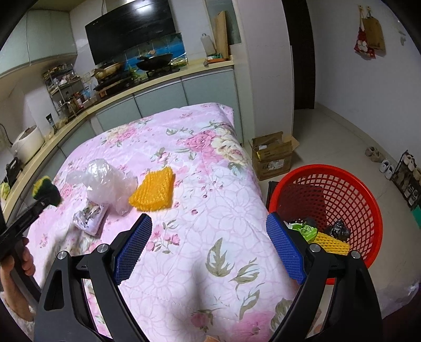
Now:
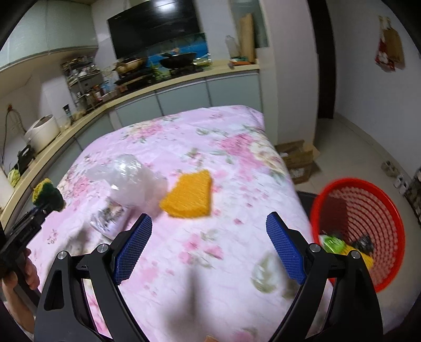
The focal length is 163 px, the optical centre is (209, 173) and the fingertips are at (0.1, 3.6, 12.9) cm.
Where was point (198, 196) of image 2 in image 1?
[160, 191]
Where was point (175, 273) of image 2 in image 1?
[142, 259]
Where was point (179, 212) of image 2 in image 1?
[144, 206]
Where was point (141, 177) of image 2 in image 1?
[111, 177]
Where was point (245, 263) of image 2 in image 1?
[199, 249]
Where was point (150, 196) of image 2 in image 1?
[120, 194]
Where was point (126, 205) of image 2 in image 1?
[101, 204]
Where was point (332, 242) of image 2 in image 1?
[304, 230]
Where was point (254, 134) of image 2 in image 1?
[218, 129]
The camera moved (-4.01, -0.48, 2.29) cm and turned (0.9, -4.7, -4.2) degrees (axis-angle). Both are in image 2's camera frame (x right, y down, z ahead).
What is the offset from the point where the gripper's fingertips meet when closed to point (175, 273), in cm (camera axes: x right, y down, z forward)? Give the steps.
Match in image 1: (142, 259)
Lens distortion: too large to triangulate
Depth ≈ 15.1 cm
Right of the camera ≈ -3.7 cm
Down from the camera ≈ 11.0 cm
Offset = (right, down, depth) - fingertips = (-3.7, 11.0, 15.1) - (0.1, 3.6, 12.9) = (-3.8, 7.4, 2.2) cm
Is that point where the fingertips would close? no
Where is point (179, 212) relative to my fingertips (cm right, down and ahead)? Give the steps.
Match in image 1: (144, 206)
Lens distortion: too large to triangulate
Depth ≈ 20.3 cm
Right of the camera ≈ -3.9 cm
Down from the camera ≈ 5.1 cm
Offset = (right, down, depth) - fingertips = (-3.9, 5.1, 20.3) - (0.1, 3.6, 12.9) = (-4.0, 1.5, 7.4) cm
Is that point where the fingertips would close? no
